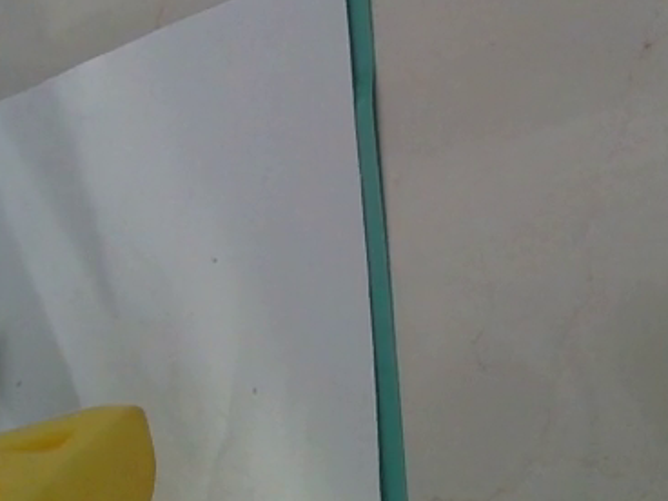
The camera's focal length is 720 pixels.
> Straight-line distance, the spot at pixel <293, 178> to the spot at pixel <385, 106>? [mm] Roughly is fine.
36
> Determine whether the spot at pixel <362, 331> or the spot at pixel <224, 363> is closer to the camera.
spot at pixel <362, 331>
> Depth of the spot at pixel <385, 106> from the viewer? [mm] Roughly is fine.
171
> does the spot at pixel <271, 329> sit further than 90 millimeters away from the lens
(yes/no)
yes
